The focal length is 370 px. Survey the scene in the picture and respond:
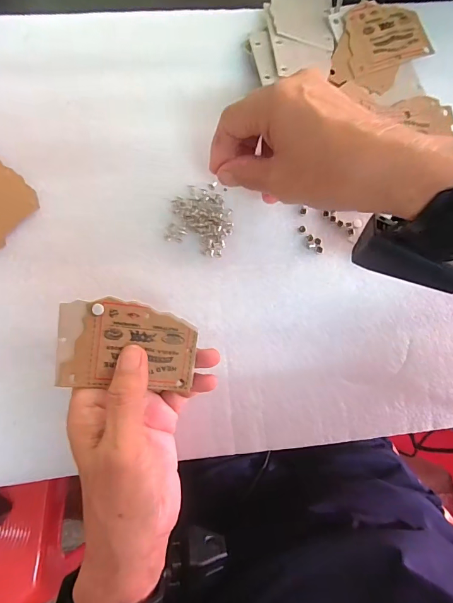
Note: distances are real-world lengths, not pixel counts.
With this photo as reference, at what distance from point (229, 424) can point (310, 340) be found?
0.090 m

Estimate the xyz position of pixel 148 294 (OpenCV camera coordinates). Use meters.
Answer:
(-0.060, -0.004, 0.286)

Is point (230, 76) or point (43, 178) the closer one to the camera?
point (43, 178)

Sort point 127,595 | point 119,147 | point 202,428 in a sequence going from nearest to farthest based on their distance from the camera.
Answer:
point 127,595
point 202,428
point 119,147

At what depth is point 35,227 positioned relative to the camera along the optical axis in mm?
285

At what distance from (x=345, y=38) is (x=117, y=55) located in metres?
0.192

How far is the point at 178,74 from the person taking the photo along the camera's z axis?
325 mm

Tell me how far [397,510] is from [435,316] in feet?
0.596

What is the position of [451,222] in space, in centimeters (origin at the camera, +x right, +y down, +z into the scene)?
(11.6, -4.0, 19.7)

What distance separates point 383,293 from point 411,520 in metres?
0.205

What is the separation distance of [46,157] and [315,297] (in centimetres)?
23.8

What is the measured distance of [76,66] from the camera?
0.314 metres

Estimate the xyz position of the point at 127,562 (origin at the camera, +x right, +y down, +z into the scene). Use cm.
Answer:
(-5.5, 14.5, 19.5)

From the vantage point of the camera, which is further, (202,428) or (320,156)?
(202,428)

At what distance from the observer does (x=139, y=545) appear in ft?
0.647

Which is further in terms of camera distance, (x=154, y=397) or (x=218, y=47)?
(x=218, y=47)

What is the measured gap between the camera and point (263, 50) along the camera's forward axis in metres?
0.322

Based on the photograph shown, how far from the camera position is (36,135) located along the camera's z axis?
30.1 cm

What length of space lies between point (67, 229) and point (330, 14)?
290 millimetres

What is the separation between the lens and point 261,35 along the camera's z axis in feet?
1.073

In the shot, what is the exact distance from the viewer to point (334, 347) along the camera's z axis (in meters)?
0.290

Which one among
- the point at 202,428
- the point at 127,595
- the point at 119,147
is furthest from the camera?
the point at 119,147

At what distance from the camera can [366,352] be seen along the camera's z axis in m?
0.289
